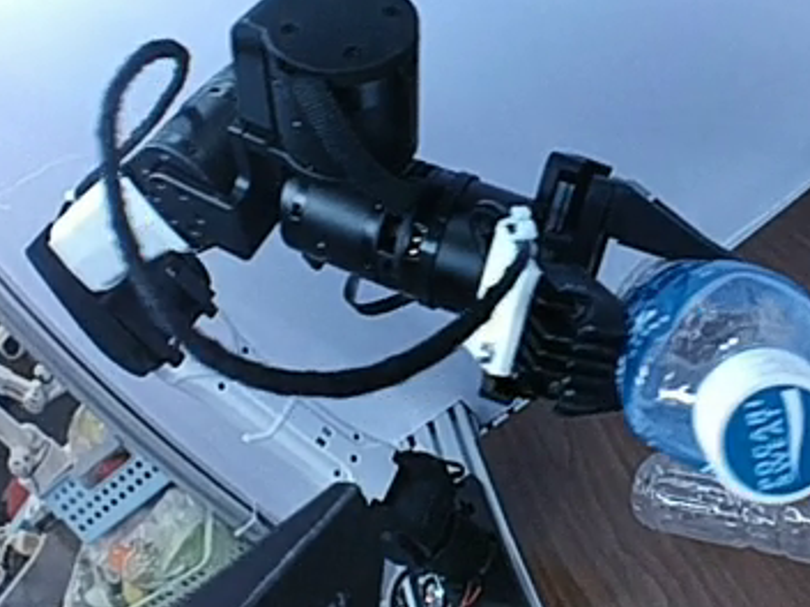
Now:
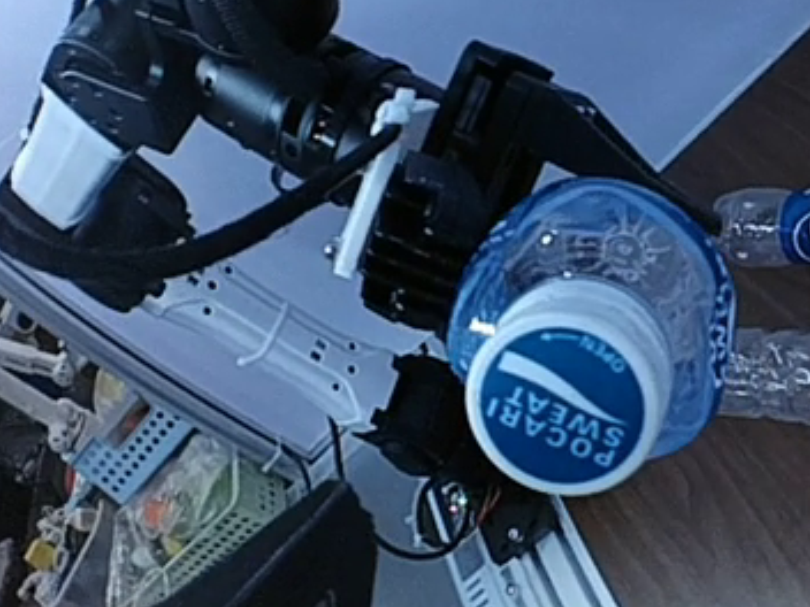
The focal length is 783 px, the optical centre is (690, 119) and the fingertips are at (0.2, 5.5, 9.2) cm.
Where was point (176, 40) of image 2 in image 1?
[262, 156]
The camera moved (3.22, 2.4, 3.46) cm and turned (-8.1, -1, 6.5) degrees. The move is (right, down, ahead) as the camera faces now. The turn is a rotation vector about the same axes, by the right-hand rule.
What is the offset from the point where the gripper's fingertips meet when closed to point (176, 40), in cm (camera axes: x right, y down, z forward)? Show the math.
In image 1: (262, 156)
Lens distortion: too large to triangulate
Estimated depth: about 24.9 cm
Right of the camera: about -19.3 cm
Down from the camera: about -3.0 cm
From the fingertips = (right, down, depth) - fingertips = (-19.3, -3.0, 24.9) - (0.2, 5.5, 9.2) = (-19.5, -8.5, 15.7) cm
Is that point where the fingertips would close? no
